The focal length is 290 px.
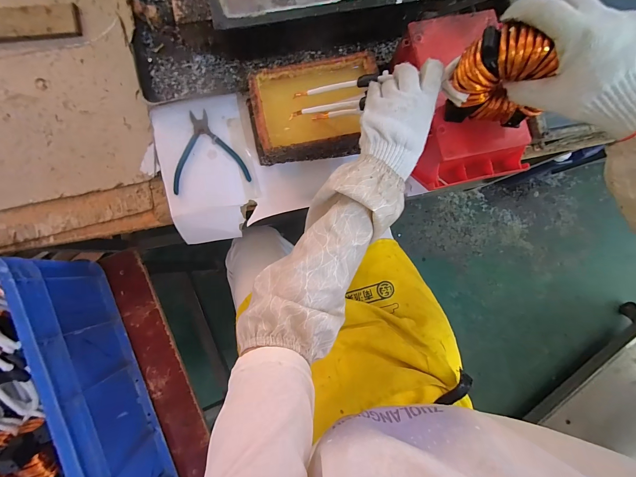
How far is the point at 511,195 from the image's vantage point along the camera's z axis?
132.9cm

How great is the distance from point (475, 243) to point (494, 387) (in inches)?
24.87

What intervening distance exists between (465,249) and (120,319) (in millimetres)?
1299

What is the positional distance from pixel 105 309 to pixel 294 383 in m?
0.51

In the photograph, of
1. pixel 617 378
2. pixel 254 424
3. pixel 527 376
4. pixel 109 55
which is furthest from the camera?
pixel 527 376

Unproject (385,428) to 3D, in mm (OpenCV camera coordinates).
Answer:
(65, 181, 273)

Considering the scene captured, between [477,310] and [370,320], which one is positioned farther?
[477,310]

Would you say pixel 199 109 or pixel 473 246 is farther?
pixel 473 246

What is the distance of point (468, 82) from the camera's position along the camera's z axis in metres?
0.32

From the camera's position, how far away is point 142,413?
544 mm

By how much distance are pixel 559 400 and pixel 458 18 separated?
1514 mm

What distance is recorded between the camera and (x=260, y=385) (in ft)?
0.78

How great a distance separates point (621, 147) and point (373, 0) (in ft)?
1.25

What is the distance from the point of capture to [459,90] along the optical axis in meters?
0.34

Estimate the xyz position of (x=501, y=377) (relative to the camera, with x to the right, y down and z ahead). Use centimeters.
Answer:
(80.1, 60.9, 125.1)

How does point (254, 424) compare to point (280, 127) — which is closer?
point (254, 424)

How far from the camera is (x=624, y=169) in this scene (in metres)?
0.26

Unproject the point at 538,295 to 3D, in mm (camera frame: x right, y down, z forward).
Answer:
(1010, 260, 1310)

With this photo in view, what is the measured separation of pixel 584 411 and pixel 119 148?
1.74 m

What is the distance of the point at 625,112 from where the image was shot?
0.814ft

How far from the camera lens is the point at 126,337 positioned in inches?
22.79

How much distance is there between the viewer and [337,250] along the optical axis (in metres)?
0.30

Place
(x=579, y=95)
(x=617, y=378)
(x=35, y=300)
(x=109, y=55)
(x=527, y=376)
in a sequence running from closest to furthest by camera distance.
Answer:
1. (x=579, y=95)
2. (x=35, y=300)
3. (x=109, y=55)
4. (x=617, y=378)
5. (x=527, y=376)
